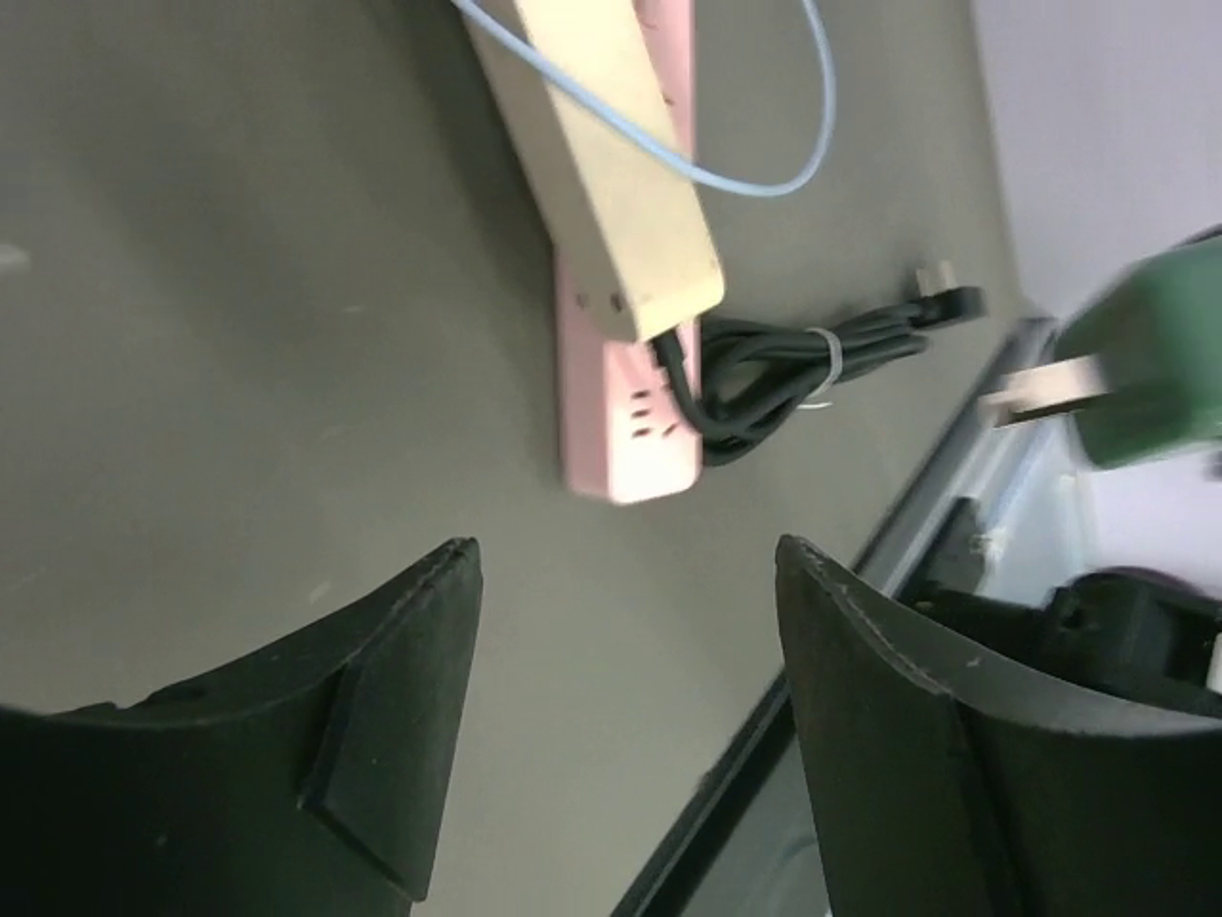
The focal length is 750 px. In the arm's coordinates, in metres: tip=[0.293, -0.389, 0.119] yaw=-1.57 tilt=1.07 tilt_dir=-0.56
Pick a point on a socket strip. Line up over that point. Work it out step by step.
Socket strip: pixel (625, 218)
Going straight down, the gripper lands at: (396, 516)
Offset right in the picture: about 0.028 m
Offset up in the picture: about 0.078 m
Picture right, in the arm's axes = (cos(yaw), sin(yaw)) = (cos(-1.57), sin(-1.57)) = (0.001, -1.000)
Picture up, in the arm's axes = (-sin(yaw), cos(yaw)) = (1.000, 0.001)
Move = offset right * picture right + offset up * picture up = 0.028 * (0.001, -1.000) + 0.078 * (1.000, 0.001) = (0.078, -0.028) m
Target = tip + move = (0.293, -0.389) + (0.078, -0.028) = (0.371, -0.417) m
Length of the move = sqrt(0.078^2 + (-0.028)^2) = 0.083 m
Lined up to begin with (within 0.02 m)? 0.083 >= 0.02, so no
